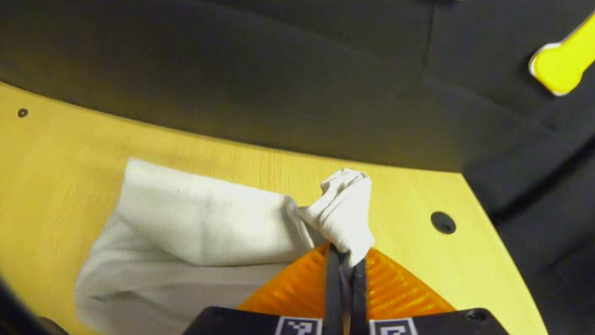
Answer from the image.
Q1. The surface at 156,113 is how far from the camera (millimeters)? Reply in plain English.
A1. In this image, the depth of the surface at 156,113 is roughly 327 millimetres.

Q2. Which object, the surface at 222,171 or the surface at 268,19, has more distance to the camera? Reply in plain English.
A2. Of the surface at 222,171 and the surface at 268,19, the more distant from the viewpoint is the surface at 222,171.

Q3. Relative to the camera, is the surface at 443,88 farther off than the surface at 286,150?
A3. no

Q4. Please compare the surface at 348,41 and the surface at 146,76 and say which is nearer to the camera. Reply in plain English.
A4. When the surface at 348,41 and the surface at 146,76 are compared by distance to the camera, the closer is the surface at 348,41.

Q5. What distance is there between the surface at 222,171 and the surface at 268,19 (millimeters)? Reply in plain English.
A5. Going straight from the surface at 222,171 to the surface at 268,19 covers 234 millimetres.

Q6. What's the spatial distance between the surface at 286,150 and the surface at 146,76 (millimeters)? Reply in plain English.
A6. The actual distance between the surface at 286,150 and the surface at 146,76 is close to 238 millimetres.

